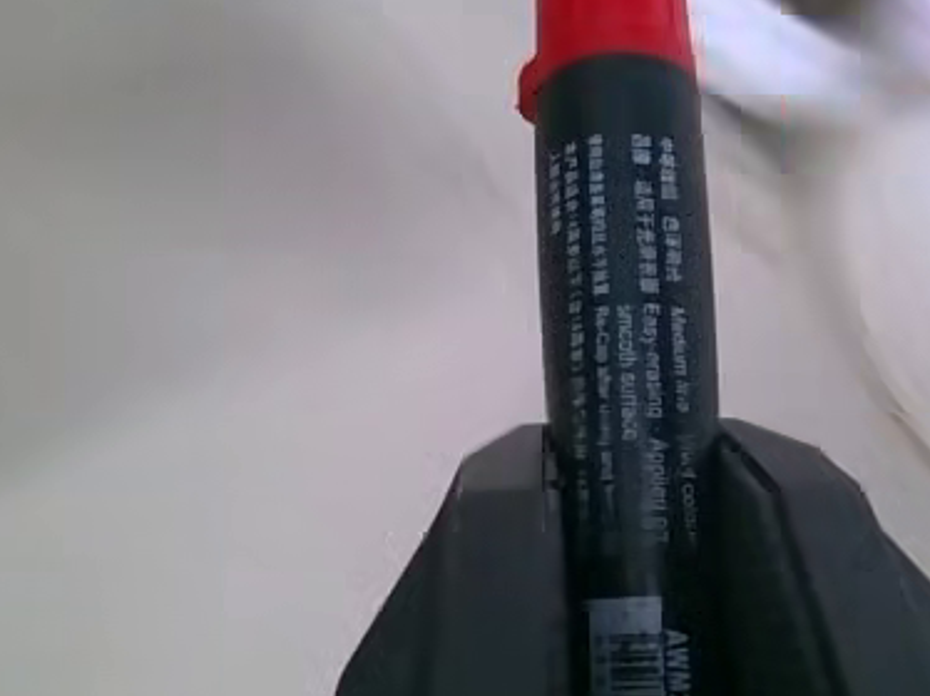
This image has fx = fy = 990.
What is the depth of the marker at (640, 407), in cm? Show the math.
Physical span ≈ 1.5 cm
Endpoints: (549, 412), (715, 403)
Span in pixels = √((715 - 549)² + (412 - 403)²) = 166 px
Distance from the camera = focal length × physical span / span in pixels = 990 × 1.5 / 166 = 8.9 cm
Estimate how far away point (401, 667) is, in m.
0.064
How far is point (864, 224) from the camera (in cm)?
36.4
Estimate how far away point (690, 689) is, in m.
0.076
